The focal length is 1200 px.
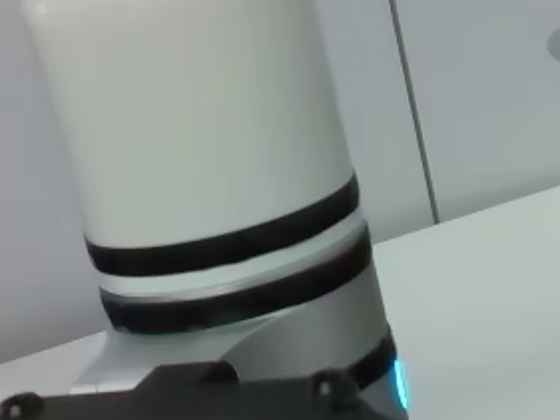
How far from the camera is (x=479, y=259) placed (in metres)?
0.735

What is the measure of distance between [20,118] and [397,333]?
0.867ft

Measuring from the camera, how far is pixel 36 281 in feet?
2.577

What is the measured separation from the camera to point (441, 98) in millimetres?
787

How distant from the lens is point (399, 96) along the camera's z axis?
2.562ft

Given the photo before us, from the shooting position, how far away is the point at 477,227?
779mm

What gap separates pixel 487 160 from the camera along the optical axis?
0.809m

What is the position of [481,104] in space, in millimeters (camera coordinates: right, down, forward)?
(133, -70, 792)

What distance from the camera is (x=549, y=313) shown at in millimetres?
653

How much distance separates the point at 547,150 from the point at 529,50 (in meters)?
0.073

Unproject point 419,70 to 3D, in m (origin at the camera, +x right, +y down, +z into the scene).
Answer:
(0.090, -0.090, 0.775)

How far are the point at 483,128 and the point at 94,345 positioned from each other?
28.8cm

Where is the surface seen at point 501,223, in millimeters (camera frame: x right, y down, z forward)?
(144, 9, 776)

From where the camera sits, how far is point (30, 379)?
28.78 inches

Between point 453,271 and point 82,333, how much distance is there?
248 mm

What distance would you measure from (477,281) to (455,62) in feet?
0.510

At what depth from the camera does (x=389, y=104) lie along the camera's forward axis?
2.565 ft
